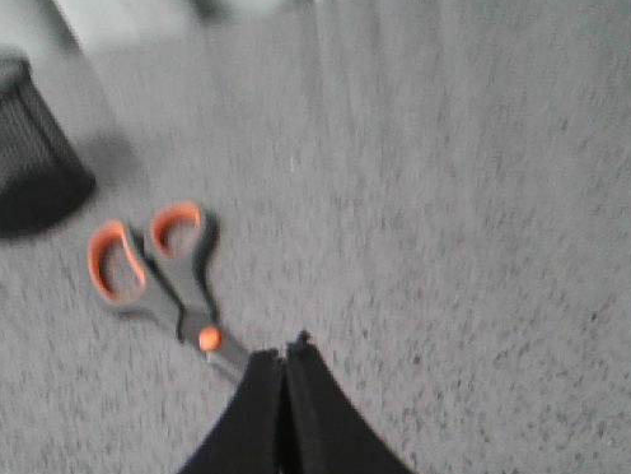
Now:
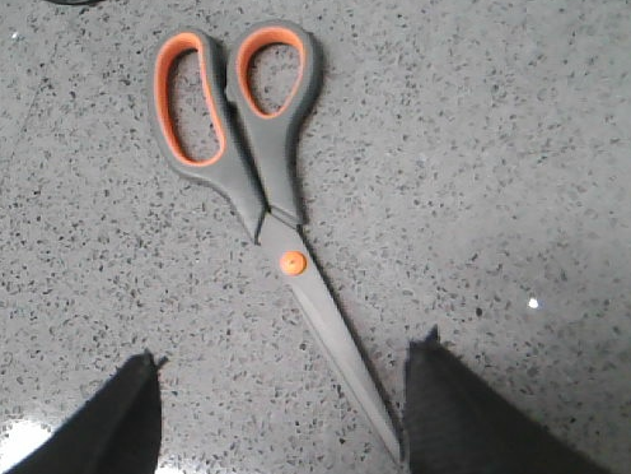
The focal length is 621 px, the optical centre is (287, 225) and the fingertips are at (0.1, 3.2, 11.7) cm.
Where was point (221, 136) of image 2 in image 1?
[143, 276]
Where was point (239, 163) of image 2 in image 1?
[159, 289]
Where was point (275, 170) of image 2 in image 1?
[187, 284]
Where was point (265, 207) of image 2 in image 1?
[182, 311]
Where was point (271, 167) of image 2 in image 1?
[183, 283]
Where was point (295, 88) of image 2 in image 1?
[196, 235]
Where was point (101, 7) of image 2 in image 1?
[46, 231]
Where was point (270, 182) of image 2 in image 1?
[184, 292]
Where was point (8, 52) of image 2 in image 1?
out of view
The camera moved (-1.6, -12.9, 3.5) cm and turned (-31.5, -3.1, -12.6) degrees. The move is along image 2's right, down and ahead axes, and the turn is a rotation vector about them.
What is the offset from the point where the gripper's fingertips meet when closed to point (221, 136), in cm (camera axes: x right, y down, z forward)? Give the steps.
Match in image 1: (143, 276)
Lens distortion: small
Without the rotation = (143, 276) rotated by (31.5, 3.1, 12.6) degrees = (195, -119)
Disparity in y = -119 - 136 = -255 px
Pixels from centre = -119 - 225 = -344 px
Depth = (focal length * move down - pixels from centre * move ahead) / disparity = (621 * (-12.9) - (-344) * 3.5) / (-255) = (-8010.9 - (-1204)) / (-255) = -6806.9 / (-255) = 26.7 cm
Right of the camera = (x - centre x) * depth / focal length = (221 - 287) * 26.7 / 621 = -2.8 cm
Down from the camera = (y - centre y) * depth / focal length = (136 - 225) * 26.7 / 621 = -3.8 cm
Offset = (right, down, depth) - fingertips = (-2.8, -3.8, 26.7) - (0.1, 3.2, 11.7) = (-2.9, -7.0, 15.0) cm
Would the fingertips close on that exact spot? no
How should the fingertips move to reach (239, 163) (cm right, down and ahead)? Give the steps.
Match in image 1: (159, 289)
Lens distortion: small
Without the rotation = (159, 289) rotated by (31.5, 3.1, 12.6) degrees = (211, -99)
Disparity in y = -99 - 163 = -262 px
Pixels from centre = -99 - 225 = -324 px
Depth = (focal length * move down - pixels from centre * move ahead) / disparity = (621 * (-12.9) - (-324) * 3.5) / (-262) = (-8010.9 - (-1134)) / (-262) = -6876.9 / (-262) = 26.2 cm
Right of the camera = (x - centre x) * depth / focal length = (239 - 287) * 26.2 / 621 = -2.0 cm
Down from the camera = (y - centre y) * depth / focal length = (163 - 225) * 26.2 / 621 = -2.6 cm
Offset = (right, down, depth) - fingertips = (-2.0, -2.6, 26.2) - (0.1, 3.2, 11.7) = (-2.1, -5.8, 14.5) cm
Would the fingertips close on that exact spot? no
